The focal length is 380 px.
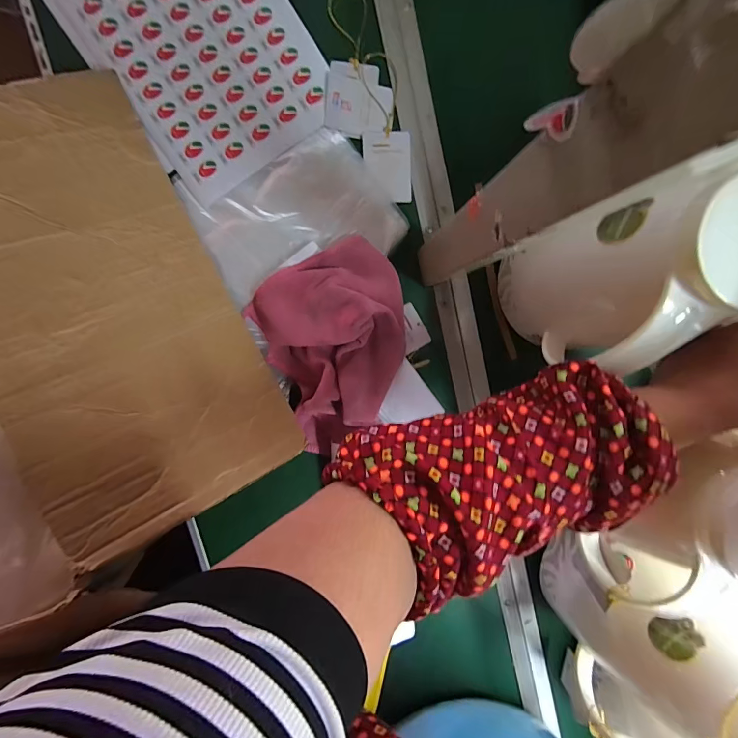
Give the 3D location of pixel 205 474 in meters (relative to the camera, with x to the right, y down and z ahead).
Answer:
(-0.156, 0.101, 0.360)

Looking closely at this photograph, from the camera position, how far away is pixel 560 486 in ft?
0.759

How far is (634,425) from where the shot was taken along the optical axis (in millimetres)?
233

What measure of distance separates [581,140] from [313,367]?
0.304 m

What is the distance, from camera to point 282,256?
0.407 meters

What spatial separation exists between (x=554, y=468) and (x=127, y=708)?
0.228 m

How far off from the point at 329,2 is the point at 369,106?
0.107m

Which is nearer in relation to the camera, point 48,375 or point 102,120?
point 48,375

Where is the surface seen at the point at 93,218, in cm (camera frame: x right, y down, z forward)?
(-26.5, -14.5, 36.1)

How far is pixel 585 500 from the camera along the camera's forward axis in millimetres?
239

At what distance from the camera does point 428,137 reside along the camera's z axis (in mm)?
413

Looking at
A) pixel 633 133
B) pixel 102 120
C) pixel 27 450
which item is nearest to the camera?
pixel 633 133

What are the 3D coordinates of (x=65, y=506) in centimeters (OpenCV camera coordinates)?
(-24.8, 11.3, 30.7)

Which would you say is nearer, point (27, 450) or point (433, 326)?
point (27, 450)

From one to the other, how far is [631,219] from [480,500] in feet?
0.746

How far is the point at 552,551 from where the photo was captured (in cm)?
46.8

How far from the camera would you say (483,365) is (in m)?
0.448

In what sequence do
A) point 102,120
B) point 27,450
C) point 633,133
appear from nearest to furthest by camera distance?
point 633,133
point 27,450
point 102,120

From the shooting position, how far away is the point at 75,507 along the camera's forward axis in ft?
1.018

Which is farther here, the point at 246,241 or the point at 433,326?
the point at 433,326

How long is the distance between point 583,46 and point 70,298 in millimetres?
407

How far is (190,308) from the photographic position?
15.28 inches

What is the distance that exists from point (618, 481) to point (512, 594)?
0.338m
